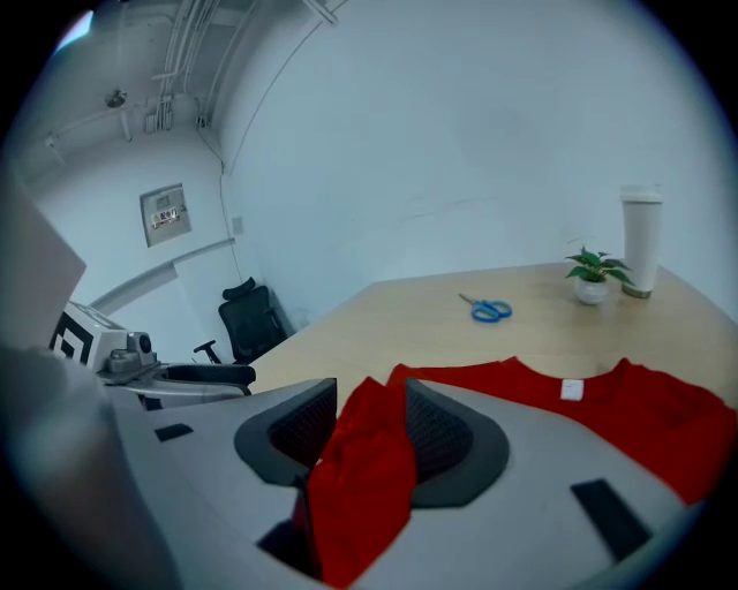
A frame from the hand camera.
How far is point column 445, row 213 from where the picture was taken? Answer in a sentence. The estimated depth of point column 445, row 213 from the camera is 49.1 cm.
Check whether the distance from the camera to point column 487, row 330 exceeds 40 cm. no
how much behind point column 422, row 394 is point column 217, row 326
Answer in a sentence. The depth of point column 217, row 326 minus the depth of point column 422, row 394 comes out to 128.1 cm.
